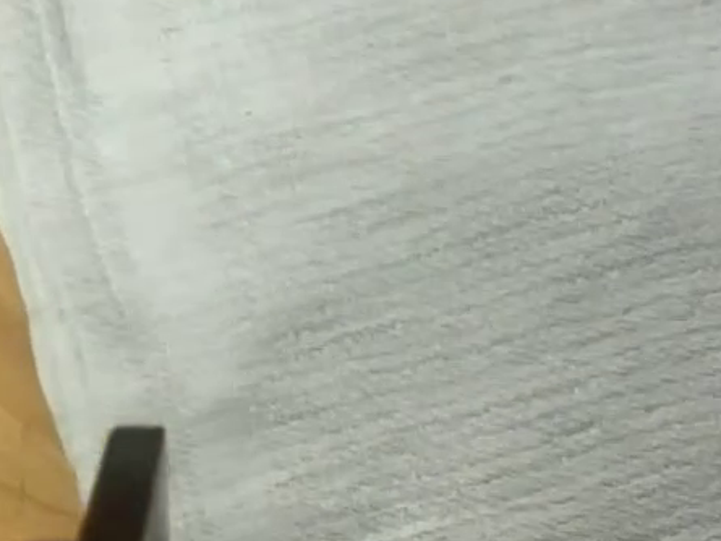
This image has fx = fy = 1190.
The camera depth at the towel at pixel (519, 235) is 25.8 cm.
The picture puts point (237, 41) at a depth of 24.9 cm.
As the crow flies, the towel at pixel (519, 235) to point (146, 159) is 8.2 cm.
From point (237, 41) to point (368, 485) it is 10.3 cm.
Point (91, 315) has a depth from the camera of 26.3 cm.
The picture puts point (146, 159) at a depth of 25.4 cm.
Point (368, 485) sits 27.0 cm from the camera.
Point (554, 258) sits 25.9 cm from the camera.
